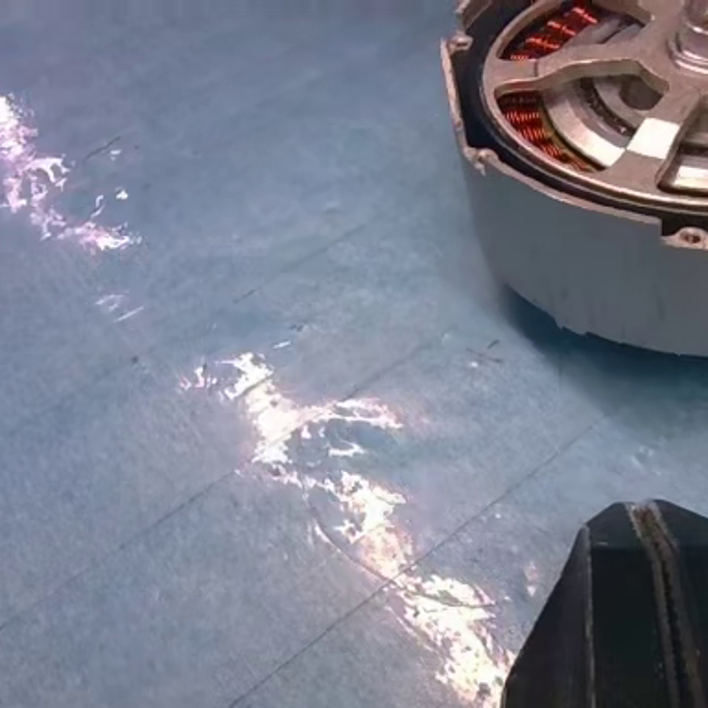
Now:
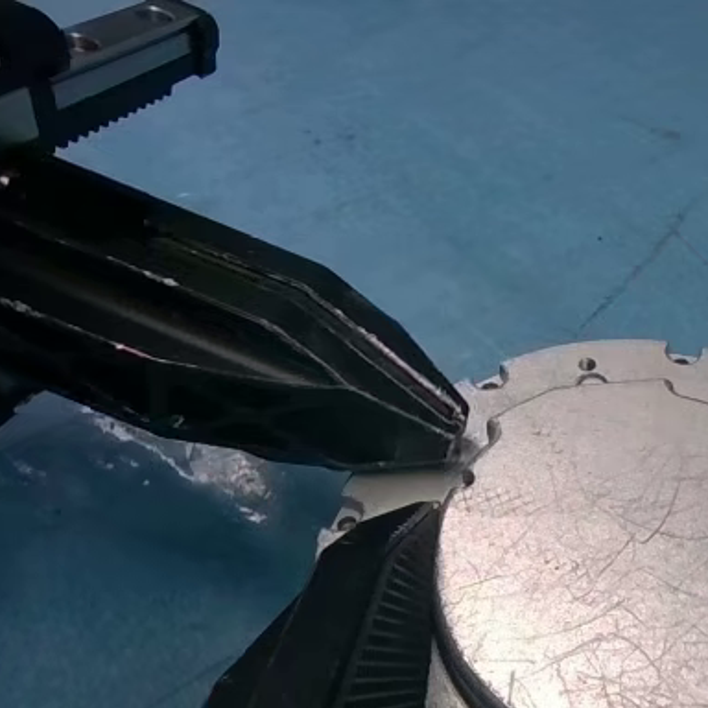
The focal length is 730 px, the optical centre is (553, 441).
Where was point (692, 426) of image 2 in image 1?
out of view
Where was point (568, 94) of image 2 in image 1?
out of view
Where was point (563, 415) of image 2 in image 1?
out of view
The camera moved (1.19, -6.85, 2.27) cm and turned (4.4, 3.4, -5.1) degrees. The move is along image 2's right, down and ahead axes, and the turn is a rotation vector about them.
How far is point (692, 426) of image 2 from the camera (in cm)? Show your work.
Match in image 1: out of view, so can't triangulate
Estimated depth ≈ 10.7 cm
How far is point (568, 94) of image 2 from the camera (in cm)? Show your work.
Match in image 1: out of view, so can't triangulate
Estimated depth ≈ 24.6 cm
